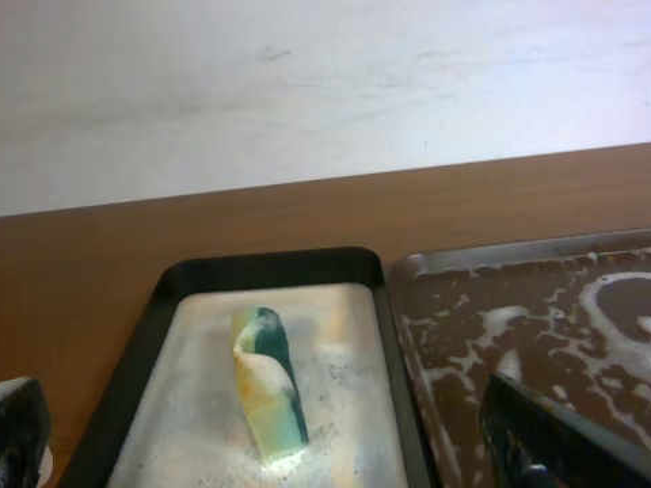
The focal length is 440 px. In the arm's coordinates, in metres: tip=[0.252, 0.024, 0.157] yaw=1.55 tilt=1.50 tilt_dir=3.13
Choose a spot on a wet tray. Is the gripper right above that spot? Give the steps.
Wet tray: pixel (562, 312)
Going straight down, the gripper lands: below the picture
Gap right in the picture ≈ 0.201 m
Gap up in the picture ≈ 0.194 m
Picture right, in the arm's axes = (cos(yaw), sin(yaw)) = (cos(1.55), sin(1.55)) = (0.021, 1.000)
Picture up, in the arm's axes = (-sin(yaw), cos(yaw)) = (-1.000, 0.021)
Move = gap right × picture right + gap up × picture up = 0.201 × (0.021, 1.000) + 0.194 × (-1.000, 0.021) = (-0.190, 0.205) m
Target = tip + move = (0.252, 0.024) + (-0.190, 0.205) = (0.062, 0.229) m
Distance to move = √((-0.190)² + 0.205²) = 0.280 m
Lined up (within 0.02 m)? 0.280 ≥ 0.02, so no
